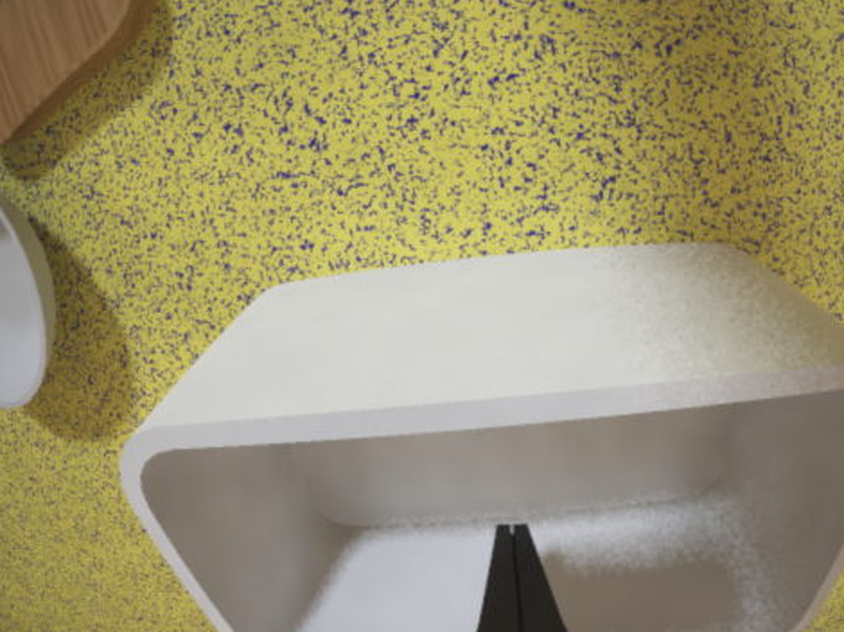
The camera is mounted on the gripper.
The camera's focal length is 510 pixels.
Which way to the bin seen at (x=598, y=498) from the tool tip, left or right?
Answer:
Right
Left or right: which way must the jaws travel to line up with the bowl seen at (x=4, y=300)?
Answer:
Left
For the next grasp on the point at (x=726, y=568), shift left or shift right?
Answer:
Right
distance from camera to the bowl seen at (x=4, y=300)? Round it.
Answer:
About 16 cm
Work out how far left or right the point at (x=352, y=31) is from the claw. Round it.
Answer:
Left 4 cm
